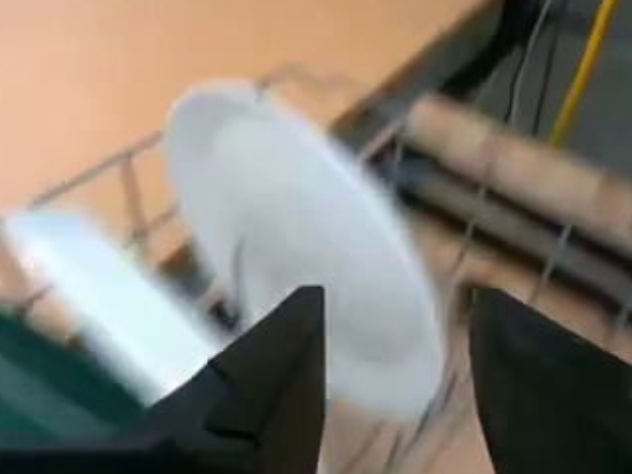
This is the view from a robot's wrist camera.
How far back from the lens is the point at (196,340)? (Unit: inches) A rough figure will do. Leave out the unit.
9
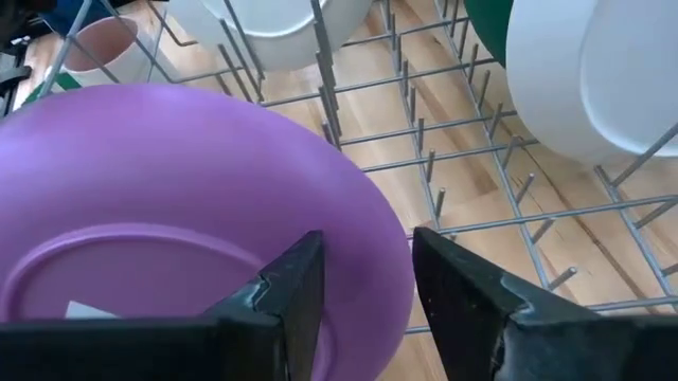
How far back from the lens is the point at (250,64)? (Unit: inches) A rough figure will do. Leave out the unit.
15
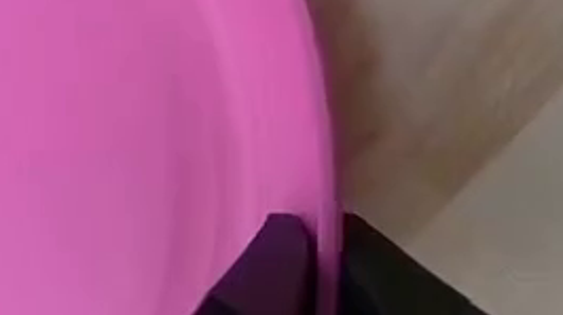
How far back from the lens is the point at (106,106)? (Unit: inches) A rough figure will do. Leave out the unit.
5
